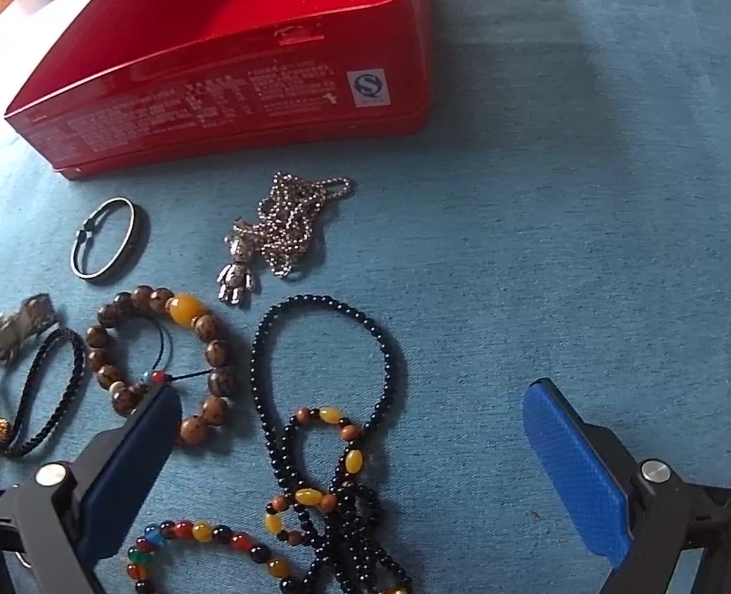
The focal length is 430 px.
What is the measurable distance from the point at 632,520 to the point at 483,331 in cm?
9.0

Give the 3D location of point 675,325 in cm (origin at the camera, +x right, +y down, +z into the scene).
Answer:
(11.6, 1.3, 12.8)

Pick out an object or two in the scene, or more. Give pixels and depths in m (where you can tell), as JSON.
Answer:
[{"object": "silver bangle", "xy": [131, 234]}, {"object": "multicoloured bead bracelet", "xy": [204, 533]}, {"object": "brown bead bracelet", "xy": [221, 358]}, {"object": "watch", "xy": [20, 327], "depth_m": 0.178}, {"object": "black bead necklace", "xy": [387, 345]}, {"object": "bear pendant", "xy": [290, 227], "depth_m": 0.169}]

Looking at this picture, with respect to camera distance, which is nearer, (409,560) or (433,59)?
(409,560)

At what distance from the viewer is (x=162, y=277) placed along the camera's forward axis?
18.0 centimetres

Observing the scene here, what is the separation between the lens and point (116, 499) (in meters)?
0.070

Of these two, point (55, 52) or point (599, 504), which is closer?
point (599, 504)

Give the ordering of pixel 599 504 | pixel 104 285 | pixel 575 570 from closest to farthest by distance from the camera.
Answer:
pixel 599 504 → pixel 575 570 → pixel 104 285

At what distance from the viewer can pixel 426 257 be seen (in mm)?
159

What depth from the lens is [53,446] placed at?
0.161 m

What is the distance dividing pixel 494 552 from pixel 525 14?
0.269m

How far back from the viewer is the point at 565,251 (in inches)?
5.82

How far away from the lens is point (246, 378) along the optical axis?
0.511 feet

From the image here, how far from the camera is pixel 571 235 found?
0.490 feet

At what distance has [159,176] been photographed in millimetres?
207

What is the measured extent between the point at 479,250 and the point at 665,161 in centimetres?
10.3

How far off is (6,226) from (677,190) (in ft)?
1.357

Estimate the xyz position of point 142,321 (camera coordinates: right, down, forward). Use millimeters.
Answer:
(-100, 13, 174)
